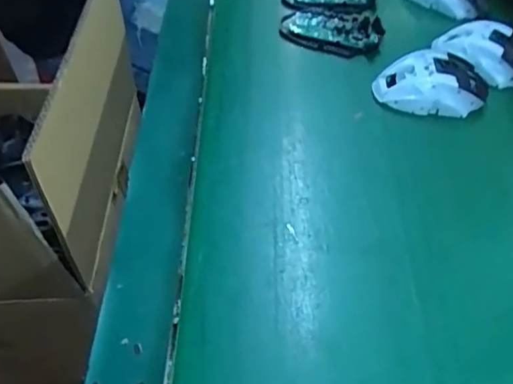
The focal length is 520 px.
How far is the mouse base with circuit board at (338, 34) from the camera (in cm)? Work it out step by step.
Edges: (279, 32), (383, 37)
Actual size ~ 11.8 cm
Size in the image = sqrt((383 - 279)**2 + (37 - 32)**2) = 104 px
Depth = focal length * actual size / size in the image = 520 * 11.8 / 104 = 59.0 cm
